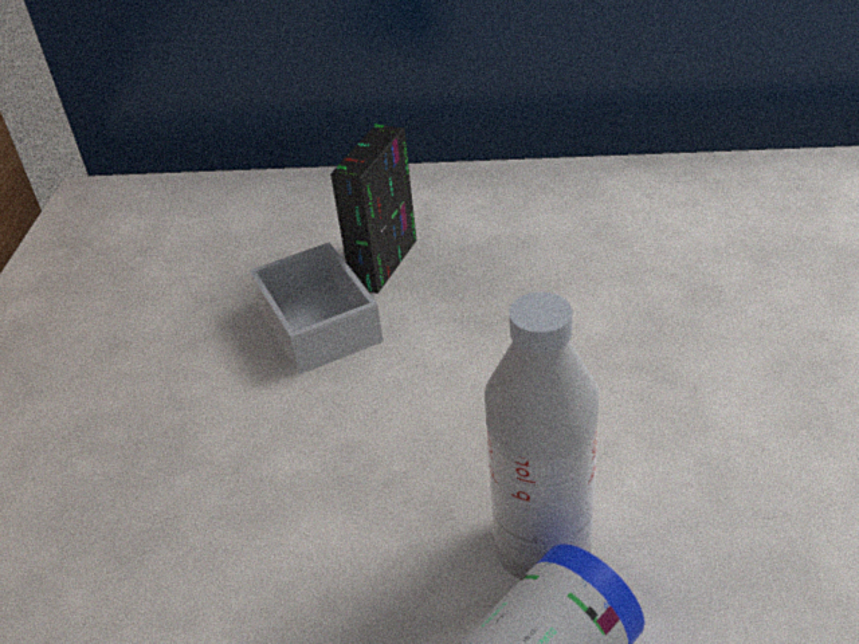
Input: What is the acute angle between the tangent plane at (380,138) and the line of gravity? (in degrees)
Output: 90
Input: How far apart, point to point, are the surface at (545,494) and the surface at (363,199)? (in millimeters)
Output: 300
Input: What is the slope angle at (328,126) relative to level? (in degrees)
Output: 90
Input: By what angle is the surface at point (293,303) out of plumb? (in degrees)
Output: 90
